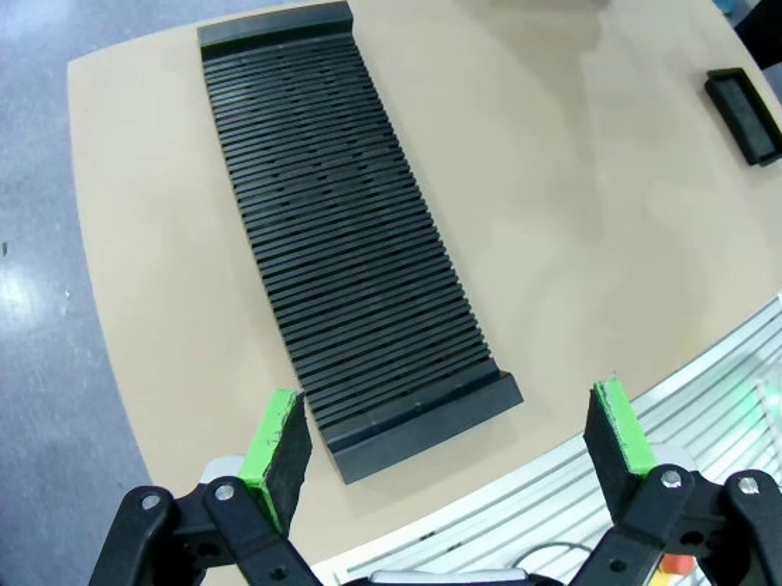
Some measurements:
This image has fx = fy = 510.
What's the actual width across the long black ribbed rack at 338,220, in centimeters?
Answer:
Best guess: 17.8 cm.
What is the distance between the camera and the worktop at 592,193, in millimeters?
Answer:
That's 623 mm.
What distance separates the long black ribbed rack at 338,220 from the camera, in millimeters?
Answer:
Its depth is about 478 mm.
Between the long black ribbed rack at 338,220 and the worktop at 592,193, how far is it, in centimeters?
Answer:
Looks like 32.2 cm.
